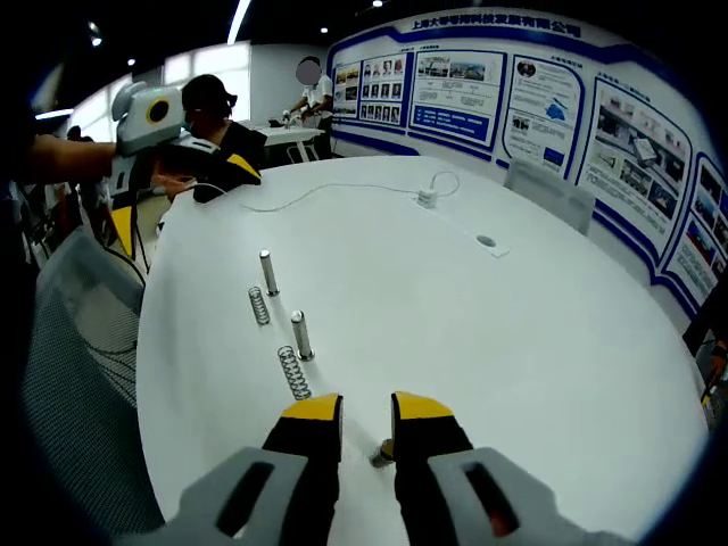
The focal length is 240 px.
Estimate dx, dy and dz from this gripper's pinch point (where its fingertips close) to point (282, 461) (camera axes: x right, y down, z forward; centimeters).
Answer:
(-2.8, -1.1, -7.5)

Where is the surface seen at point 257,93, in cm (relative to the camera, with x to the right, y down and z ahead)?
(-196.3, -333.6, 295.2)

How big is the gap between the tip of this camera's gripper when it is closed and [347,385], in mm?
83

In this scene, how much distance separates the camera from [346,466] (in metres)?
0.142

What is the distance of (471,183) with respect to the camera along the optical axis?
30.86 inches

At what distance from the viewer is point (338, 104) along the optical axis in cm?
343.8

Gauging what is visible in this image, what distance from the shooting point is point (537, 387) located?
0.197 m

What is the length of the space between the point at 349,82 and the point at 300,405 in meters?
4.408

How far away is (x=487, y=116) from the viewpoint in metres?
1.622

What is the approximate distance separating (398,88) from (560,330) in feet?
10.565

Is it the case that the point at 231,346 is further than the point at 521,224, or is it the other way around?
the point at 521,224

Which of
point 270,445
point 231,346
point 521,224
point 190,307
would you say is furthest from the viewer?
point 521,224

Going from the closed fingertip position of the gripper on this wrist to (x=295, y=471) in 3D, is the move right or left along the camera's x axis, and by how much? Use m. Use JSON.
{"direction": "left", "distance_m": 0.023}

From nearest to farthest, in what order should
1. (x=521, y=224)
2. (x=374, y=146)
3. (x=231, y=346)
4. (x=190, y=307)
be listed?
(x=231, y=346) < (x=190, y=307) < (x=521, y=224) < (x=374, y=146)

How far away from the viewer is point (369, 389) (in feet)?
0.649

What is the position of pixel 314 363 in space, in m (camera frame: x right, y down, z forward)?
(-0.051, 0.077, 0.214)

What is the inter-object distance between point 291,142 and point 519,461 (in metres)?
2.590

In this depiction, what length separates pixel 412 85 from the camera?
2.109 metres

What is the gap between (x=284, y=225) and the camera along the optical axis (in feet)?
1.344

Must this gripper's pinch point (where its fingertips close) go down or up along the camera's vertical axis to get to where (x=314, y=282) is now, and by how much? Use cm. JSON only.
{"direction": "up", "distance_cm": 6.0}

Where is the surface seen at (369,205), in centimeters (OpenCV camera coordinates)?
(0.2, -16.5, 50.4)

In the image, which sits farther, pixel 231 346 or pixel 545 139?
pixel 545 139

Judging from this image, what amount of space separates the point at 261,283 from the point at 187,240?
237 millimetres

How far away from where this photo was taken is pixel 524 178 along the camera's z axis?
773 mm

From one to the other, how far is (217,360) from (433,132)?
9.222 feet

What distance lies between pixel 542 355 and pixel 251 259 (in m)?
0.418

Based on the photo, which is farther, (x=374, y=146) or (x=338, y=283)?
(x=374, y=146)
